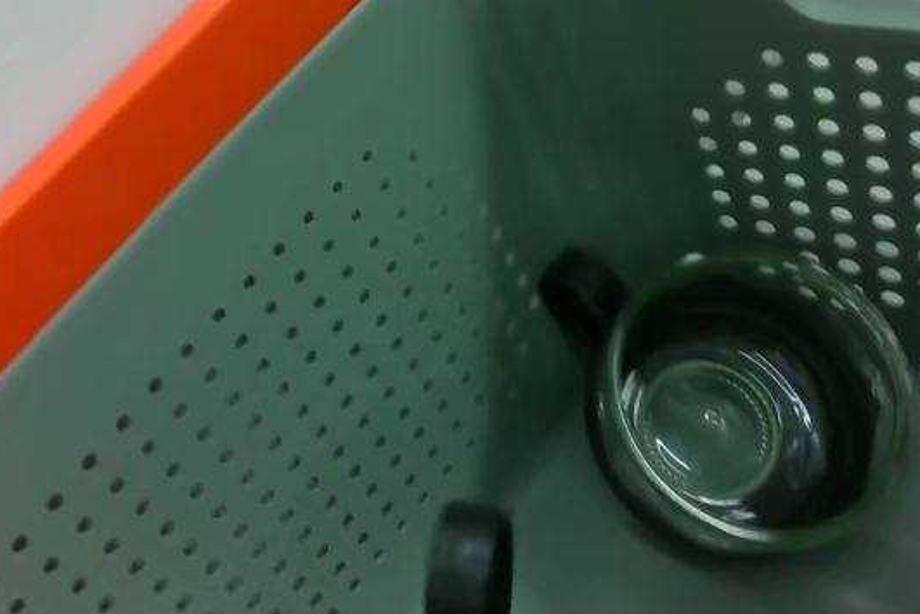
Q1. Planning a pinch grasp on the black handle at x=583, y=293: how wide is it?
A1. 2.2 cm

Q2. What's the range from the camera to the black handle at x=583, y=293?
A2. 28.3 cm

